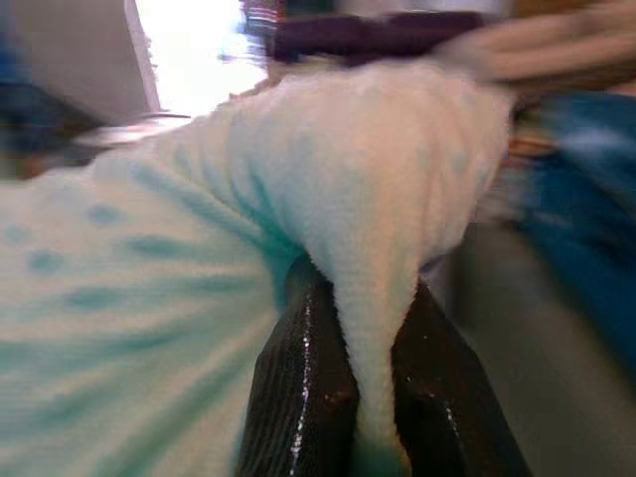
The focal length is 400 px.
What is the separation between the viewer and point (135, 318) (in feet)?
0.320

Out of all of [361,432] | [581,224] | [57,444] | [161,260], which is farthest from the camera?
[581,224]

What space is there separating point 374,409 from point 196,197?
0.081m

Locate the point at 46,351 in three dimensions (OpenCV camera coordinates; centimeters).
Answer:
(-6.1, 2.6, 9.1)

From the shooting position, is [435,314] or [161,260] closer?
[435,314]

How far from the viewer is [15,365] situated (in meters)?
0.090

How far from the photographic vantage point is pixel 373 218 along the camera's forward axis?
6.7 cm

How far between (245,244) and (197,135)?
1.75 inches

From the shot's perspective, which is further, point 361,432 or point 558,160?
point 558,160

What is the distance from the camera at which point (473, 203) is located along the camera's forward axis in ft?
0.370

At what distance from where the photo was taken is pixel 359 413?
6.1 cm

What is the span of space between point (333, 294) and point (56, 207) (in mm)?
105

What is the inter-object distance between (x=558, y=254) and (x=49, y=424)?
906mm

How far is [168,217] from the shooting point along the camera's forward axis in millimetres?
116

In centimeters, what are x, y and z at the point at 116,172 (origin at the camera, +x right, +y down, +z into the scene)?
(-6.7, -2.1, 13.4)

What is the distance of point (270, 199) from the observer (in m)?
0.101

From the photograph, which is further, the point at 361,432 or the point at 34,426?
the point at 34,426

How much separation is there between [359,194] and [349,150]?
0.035ft

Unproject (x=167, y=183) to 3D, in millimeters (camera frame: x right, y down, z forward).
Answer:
(-46, -16, 124)

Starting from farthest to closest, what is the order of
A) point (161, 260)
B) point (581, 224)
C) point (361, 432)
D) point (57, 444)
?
point (581, 224) > point (161, 260) > point (57, 444) > point (361, 432)

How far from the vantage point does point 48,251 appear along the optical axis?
11.3 cm

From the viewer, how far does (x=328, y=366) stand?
0.060m

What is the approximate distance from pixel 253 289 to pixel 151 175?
5.2 centimetres
